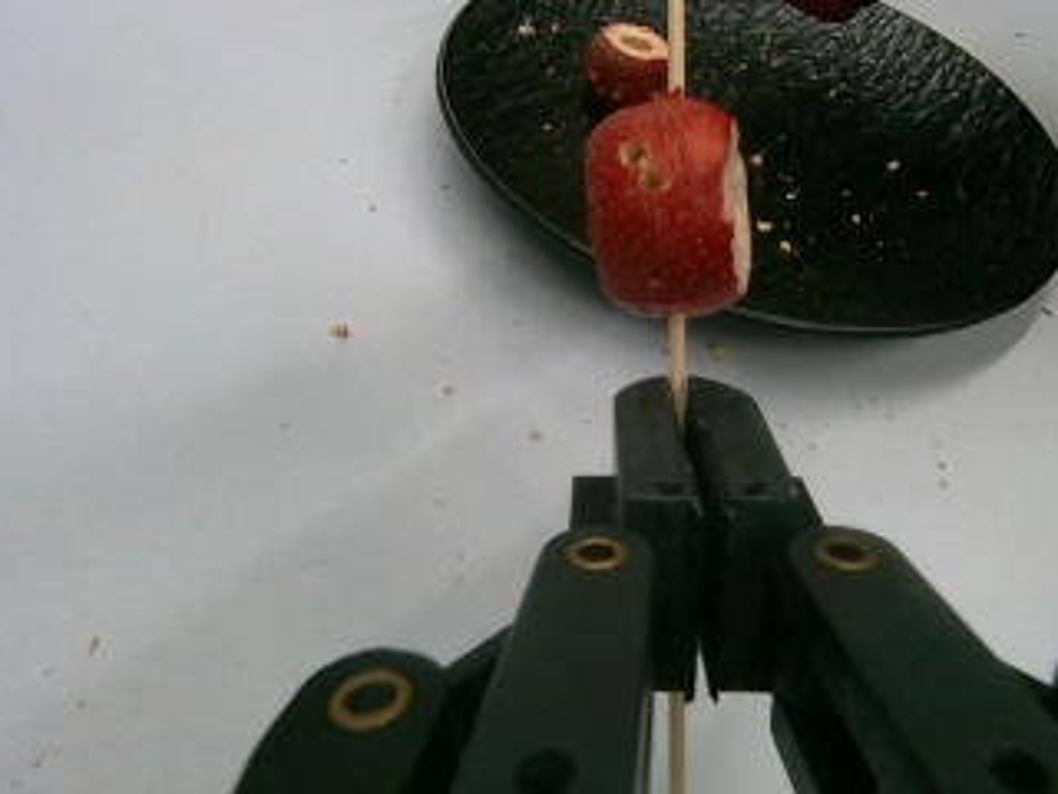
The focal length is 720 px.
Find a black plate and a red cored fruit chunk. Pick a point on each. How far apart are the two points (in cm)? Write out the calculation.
Black plate: at (904, 163), depth ≈ 24.6 cm
Red cored fruit chunk: at (666, 170), depth ≈ 8.0 cm
Gap in the image plane ≈ 11.1 cm
Depth gap = 24.6 − 8.0 = 16.6 cm
Total distance = √(gap in the image plane² + depth gap²) = √(11.1² + 16.6²) = 20.0 cm
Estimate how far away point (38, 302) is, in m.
0.172
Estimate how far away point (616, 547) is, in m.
0.073
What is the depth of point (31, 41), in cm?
23.0
